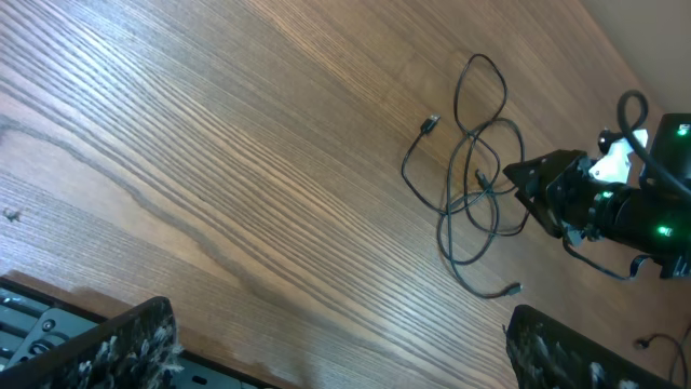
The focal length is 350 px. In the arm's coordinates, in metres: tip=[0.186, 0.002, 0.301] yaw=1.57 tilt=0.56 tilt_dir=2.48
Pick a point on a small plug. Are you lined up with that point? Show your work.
Small plug: at (428, 125)
Where the gripper would land: (242, 219)
Error right in the image ≈ 0.243 m
Error up in the image ≈ 0.121 m
Image right, in the arm's axes = (cos(yaw), sin(yaw)) = (cos(1.57), sin(1.57)) = (0.001, 1.000)
Image up, in the arm's axes = (-sin(yaw), cos(yaw)) = (-1.000, 0.001)
Move = error right · image right + error up · image up = 0.243 · (0.001, 1.000) + 0.121 · (-1.000, 0.001) = (-0.121, 0.243) m
New position = tip + move = (0.186, 0.002) + (-0.121, 0.243) = (0.065, 0.245) m
Length of the move = √((-0.121)² + 0.243²) = 0.271 m
Lined up (within 0.02 m)? 0.271 ≥ 0.02, so no
